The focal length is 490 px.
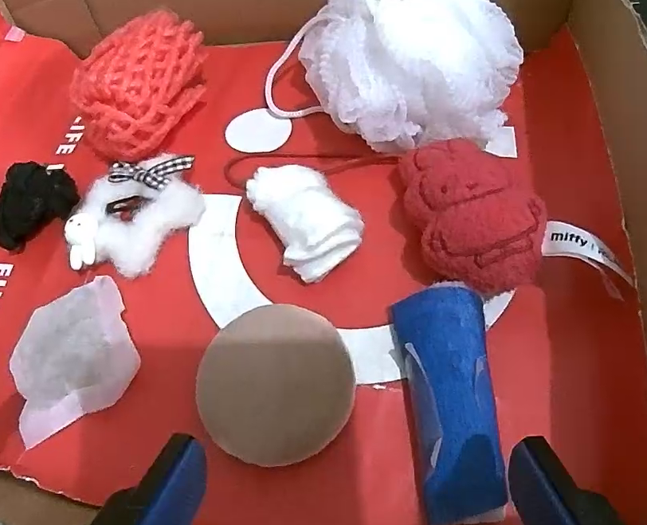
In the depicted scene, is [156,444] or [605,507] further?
[156,444]

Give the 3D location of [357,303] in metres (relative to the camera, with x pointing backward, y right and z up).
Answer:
(-0.174, 0.012, -0.015)

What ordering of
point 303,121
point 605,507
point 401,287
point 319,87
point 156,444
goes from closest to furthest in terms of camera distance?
1. point 605,507
2. point 156,444
3. point 401,287
4. point 319,87
5. point 303,121

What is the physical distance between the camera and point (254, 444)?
0.145 m

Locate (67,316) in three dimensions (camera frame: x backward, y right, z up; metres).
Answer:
(-0.169, -0.098, -0.018)

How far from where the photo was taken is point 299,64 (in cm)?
24.4

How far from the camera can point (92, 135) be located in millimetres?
217

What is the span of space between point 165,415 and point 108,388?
0.076 ft

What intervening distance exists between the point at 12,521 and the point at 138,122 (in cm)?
16.4

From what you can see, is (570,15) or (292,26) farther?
(292,26)

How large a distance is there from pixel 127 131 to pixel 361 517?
7.07 inches

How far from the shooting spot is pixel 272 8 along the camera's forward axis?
0.247 m

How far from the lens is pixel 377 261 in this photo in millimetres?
183

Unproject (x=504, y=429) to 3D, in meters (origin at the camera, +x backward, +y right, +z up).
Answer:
(-0.143, 0.058, -0.053)

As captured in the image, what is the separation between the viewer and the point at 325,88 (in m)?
0.194

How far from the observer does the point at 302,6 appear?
0.244 meters

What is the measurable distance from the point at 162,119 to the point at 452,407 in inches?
6.89

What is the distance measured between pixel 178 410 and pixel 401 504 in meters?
0.081

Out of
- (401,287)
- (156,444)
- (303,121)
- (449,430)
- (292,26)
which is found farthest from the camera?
(292,26)

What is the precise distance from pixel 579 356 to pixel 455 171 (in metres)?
0.076

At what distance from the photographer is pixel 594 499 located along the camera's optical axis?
7.4cm

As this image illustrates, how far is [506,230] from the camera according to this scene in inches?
5.74
